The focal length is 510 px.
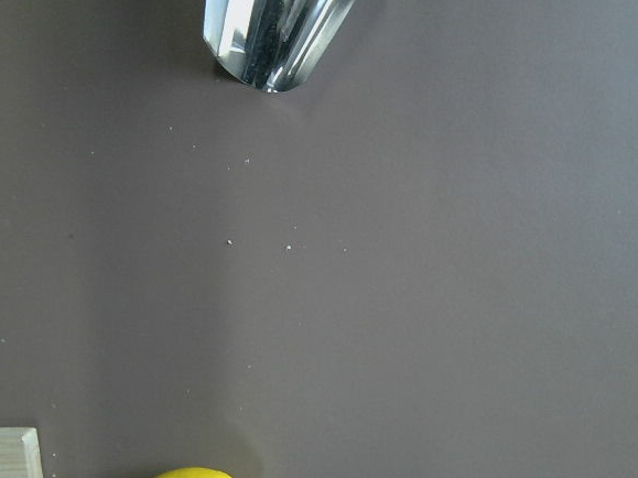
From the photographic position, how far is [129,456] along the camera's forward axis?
0.366m

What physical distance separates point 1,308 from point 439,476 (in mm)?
332

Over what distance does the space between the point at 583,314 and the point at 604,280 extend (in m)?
0.027

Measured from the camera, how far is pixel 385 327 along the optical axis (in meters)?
0.354

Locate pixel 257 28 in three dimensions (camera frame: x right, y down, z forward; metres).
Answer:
(-0.038, -0.129, 0.314)

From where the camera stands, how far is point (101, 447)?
14.40 inches

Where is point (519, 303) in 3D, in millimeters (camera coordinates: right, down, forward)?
(139, 45, 352)

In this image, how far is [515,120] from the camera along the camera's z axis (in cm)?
33.8

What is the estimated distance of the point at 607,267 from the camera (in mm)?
348

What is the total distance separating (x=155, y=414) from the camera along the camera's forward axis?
36.3 cm

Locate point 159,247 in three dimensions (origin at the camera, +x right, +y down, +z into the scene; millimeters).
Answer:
(-109, 6, 350)

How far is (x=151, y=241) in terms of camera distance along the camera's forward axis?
34.9 centimetres

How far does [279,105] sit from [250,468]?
257mm

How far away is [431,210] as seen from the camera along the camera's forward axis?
345 millimetres

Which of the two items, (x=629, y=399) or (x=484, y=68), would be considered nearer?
(x=484, y=68)

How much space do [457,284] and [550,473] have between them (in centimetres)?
15.8

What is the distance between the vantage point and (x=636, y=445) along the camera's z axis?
363mm

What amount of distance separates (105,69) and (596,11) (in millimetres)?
322

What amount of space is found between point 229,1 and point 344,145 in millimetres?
111

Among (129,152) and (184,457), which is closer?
(129,152)

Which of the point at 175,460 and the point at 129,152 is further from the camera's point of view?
the point at 175,460
